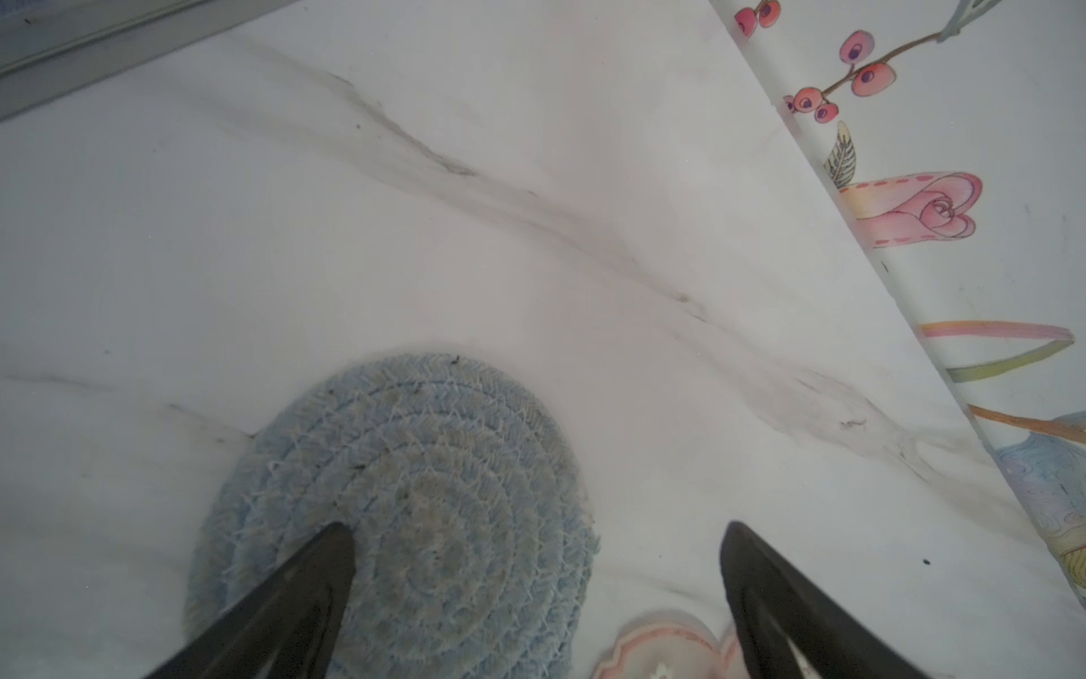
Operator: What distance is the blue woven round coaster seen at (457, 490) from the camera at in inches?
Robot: 4.6in from the camera.
